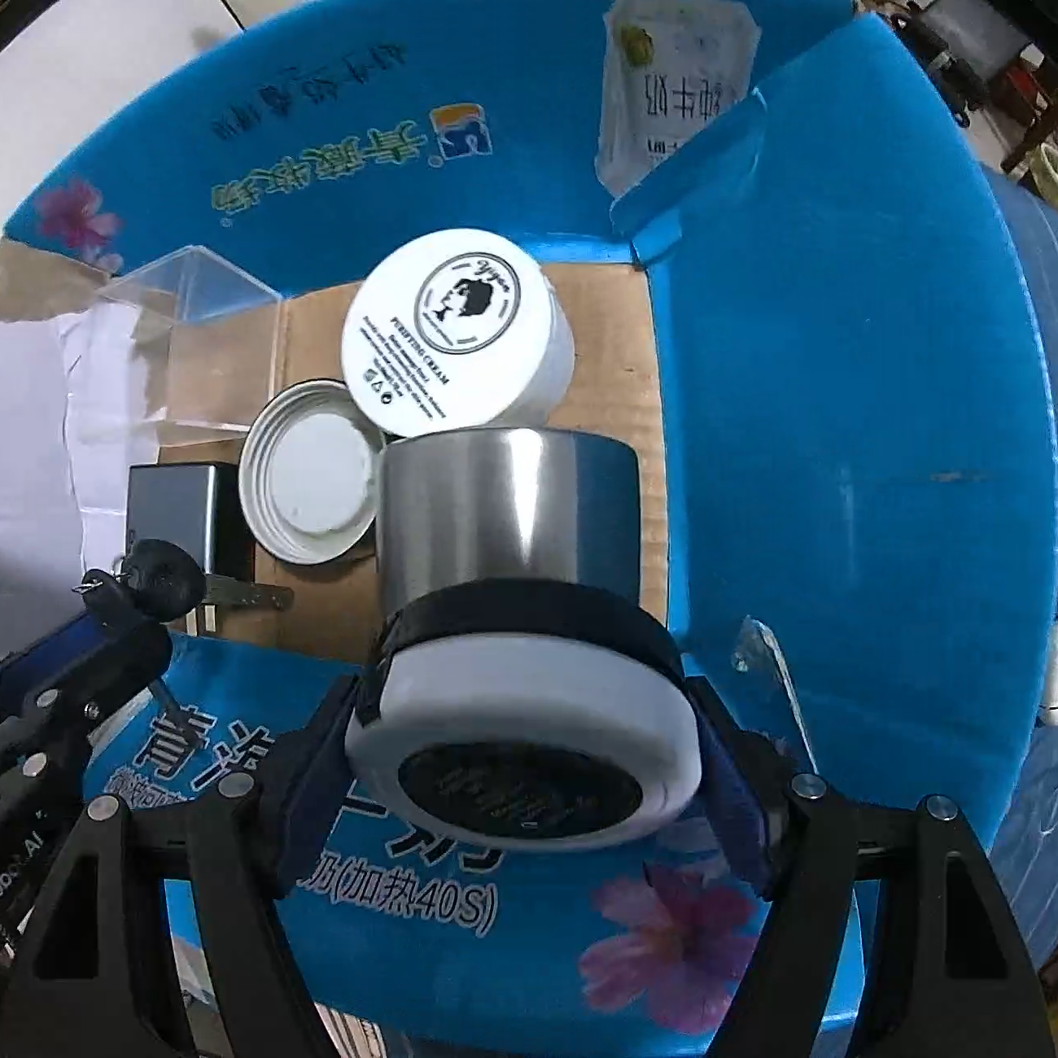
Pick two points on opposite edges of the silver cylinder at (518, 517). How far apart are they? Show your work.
True size: about 6.4 cm
Opposite edges: (377, 525), (639, 511)
Size in the image = sqrt((639 - 377)^2 + (525 - 511)^2) = 262 px
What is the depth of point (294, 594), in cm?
18.1
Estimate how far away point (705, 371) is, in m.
0.137
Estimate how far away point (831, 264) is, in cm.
8.5
